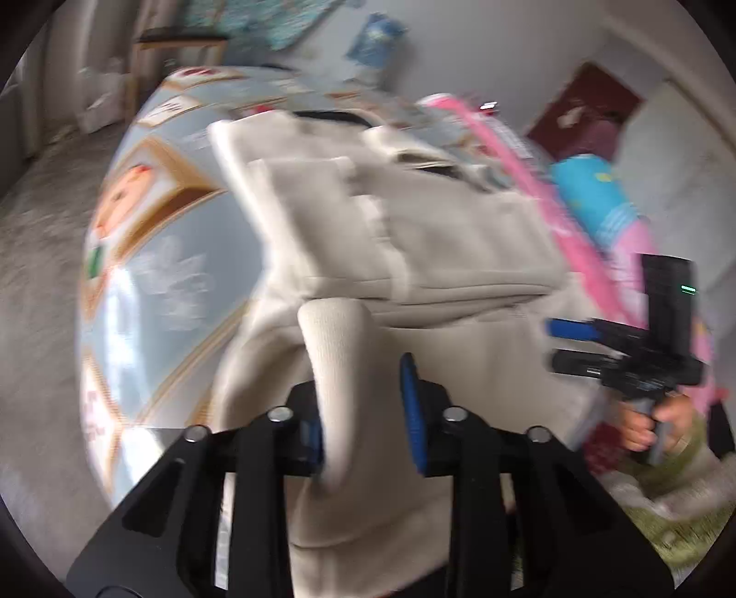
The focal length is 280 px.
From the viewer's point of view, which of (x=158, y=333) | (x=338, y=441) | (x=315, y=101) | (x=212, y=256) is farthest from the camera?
(x=315, y=101)

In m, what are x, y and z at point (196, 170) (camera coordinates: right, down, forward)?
(-0.125, -0.087, 0.161)

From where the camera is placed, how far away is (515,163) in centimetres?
60.8

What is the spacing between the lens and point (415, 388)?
9.0 centimetres

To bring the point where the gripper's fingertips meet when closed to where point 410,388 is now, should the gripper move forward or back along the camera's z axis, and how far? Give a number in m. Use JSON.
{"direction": "back", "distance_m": 0.041}

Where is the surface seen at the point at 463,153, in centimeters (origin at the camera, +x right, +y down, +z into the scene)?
(19.0, -28.5, 50.7)

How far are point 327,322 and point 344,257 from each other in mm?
65

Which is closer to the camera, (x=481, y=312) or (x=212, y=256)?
(x=212, y=256)

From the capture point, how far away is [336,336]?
0.288 ft

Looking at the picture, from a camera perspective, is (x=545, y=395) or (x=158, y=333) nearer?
(x=158, y=333)

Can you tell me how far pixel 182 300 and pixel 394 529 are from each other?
0.139 meters

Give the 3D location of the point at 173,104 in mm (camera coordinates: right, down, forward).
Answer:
(-218, -209, 201)

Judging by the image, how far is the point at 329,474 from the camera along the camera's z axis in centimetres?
6.6

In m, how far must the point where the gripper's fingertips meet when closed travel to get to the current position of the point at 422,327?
0.053

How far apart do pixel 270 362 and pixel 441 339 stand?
9.5 cm

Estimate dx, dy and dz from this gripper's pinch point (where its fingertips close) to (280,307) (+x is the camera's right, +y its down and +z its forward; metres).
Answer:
(-0.039, -0.028, -0.013)

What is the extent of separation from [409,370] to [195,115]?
29.2cm

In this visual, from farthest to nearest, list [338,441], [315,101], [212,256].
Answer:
[315,101] > [212,256] > [338,441]

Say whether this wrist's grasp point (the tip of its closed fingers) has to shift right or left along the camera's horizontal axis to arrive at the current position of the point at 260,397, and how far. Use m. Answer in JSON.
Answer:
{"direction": "left", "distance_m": 0.044}

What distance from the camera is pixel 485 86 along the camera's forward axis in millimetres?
1929

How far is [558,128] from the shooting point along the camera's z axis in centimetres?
225.9

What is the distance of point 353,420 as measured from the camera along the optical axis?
0.076m

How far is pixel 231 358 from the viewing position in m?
0.100

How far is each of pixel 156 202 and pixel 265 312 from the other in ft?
0.378

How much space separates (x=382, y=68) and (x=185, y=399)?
2.052 m

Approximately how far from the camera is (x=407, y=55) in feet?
4.960

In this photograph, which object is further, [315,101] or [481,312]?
[315,101]
